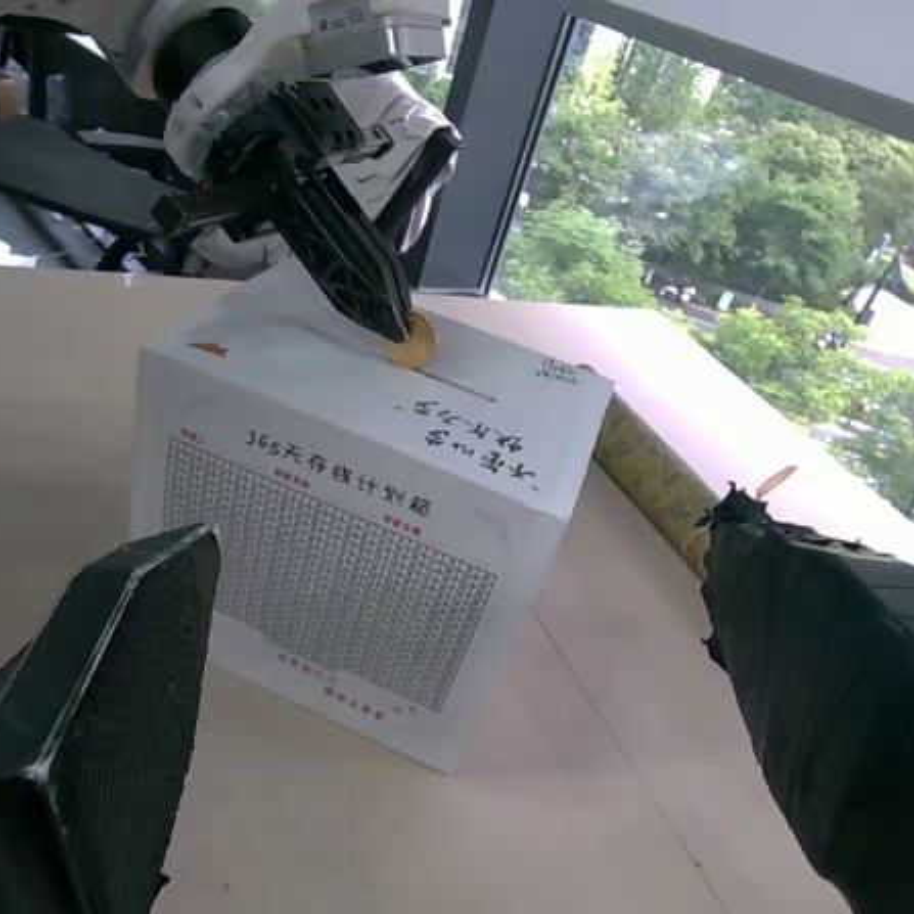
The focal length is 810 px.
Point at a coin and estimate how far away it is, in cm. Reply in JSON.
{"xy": [418, 350], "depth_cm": 32.2}
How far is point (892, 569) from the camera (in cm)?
7.9
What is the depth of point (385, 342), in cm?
32.5
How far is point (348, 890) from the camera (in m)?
0.296
